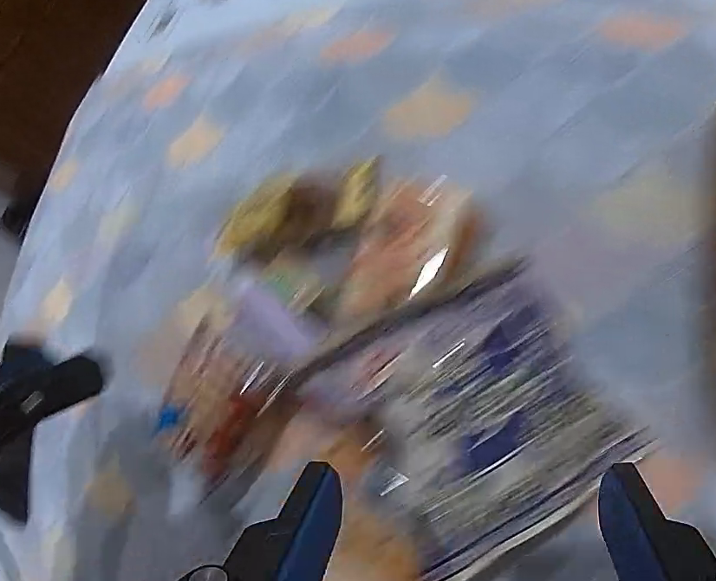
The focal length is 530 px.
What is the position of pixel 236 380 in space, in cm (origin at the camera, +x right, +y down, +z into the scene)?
(-6.4, 4.5, 26.9)

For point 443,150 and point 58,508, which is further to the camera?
point 58,508

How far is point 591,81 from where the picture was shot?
271 mm

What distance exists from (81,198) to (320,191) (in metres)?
0.301

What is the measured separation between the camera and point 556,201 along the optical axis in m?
0.258

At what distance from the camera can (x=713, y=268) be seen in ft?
0.698

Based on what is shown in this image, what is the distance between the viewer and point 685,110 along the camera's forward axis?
0.790ft

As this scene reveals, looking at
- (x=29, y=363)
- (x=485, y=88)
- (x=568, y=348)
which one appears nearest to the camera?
(x=568, y=348)

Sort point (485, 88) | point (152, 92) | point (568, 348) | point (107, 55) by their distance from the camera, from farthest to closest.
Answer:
point (107, 55)
point (152, 92)
point (485, 88)
point (568, 348)

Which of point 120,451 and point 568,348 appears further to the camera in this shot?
point 120,451

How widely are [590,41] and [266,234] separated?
8.80 inches

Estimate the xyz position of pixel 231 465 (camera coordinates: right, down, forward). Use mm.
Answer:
(-69, 89, 266)

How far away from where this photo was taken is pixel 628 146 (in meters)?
0.249

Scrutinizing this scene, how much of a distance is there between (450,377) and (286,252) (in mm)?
140

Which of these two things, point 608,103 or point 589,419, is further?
point 608,103

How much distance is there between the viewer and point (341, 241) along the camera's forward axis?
297 mm

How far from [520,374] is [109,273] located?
33.4 centimetres

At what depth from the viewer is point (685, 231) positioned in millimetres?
224

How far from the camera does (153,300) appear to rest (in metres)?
0.362

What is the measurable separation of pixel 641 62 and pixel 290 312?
0.804 feet

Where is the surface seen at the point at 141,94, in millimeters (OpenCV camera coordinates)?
(-216, -189, 466)

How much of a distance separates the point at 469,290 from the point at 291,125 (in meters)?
0.192

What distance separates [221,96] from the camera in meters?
0.404
